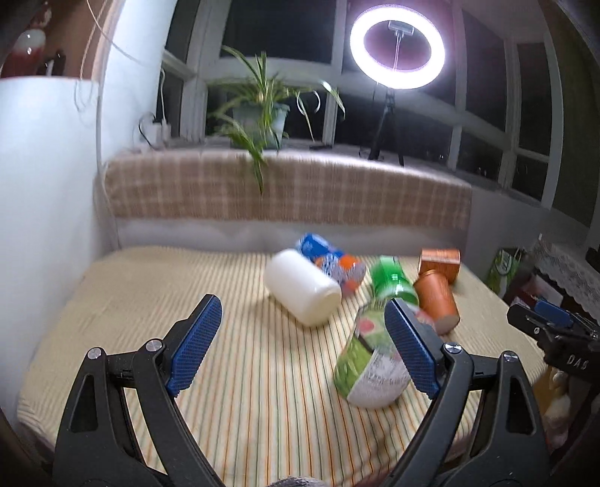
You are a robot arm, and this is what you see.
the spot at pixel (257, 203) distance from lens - 18.0 inches.
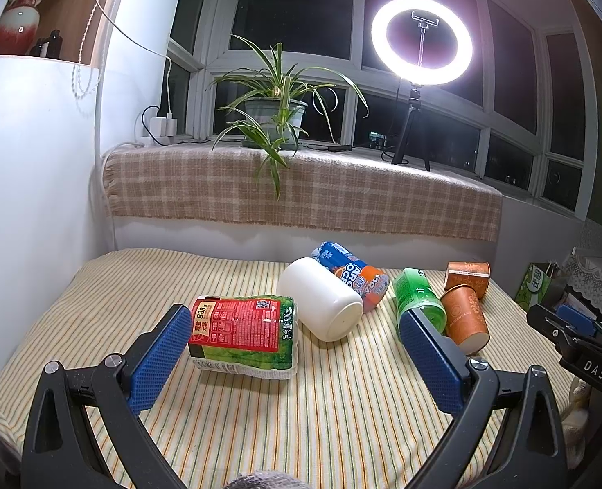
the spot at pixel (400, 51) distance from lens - 17.5 inches.
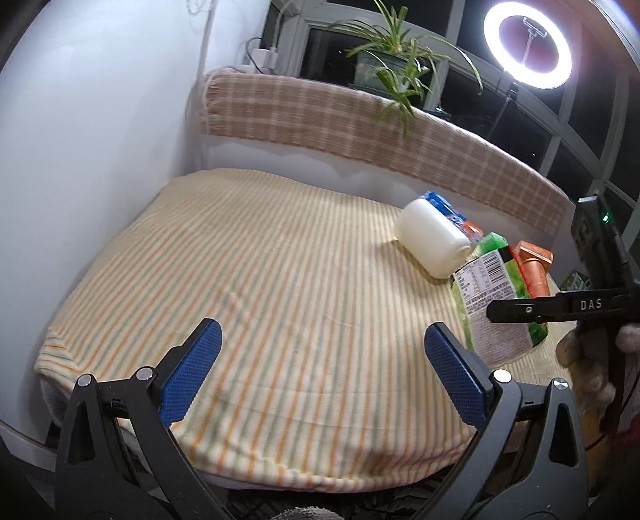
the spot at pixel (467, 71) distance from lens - 31.5 inches.
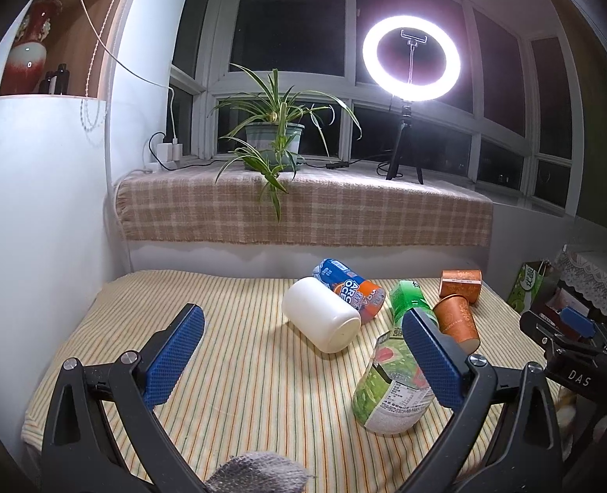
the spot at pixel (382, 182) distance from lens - 18.8 inches.
